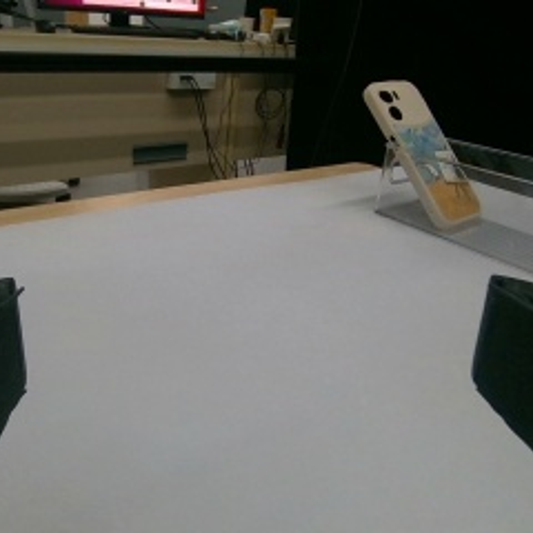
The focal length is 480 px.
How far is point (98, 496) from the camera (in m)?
0.191
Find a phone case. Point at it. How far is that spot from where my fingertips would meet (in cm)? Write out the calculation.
Where the fingertips would meet: at (237, 298), depth ≈ 11.4 cm
Phone case: at (396, 103), depth ≈ 50.5 cm
Forward = object depth − fingertip depth = 50.5 − 11.4 = 39.1 cm
Right of the fingertips ≈ 20.0 cm
Down from the fingertips ≈ -17.9 cm
Total distance = √(forward² + right² + down²) = √(39.1² + 20.0² + (-17.9)²) = 47.4 cm
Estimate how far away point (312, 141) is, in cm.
156.8
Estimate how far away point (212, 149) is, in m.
1.778
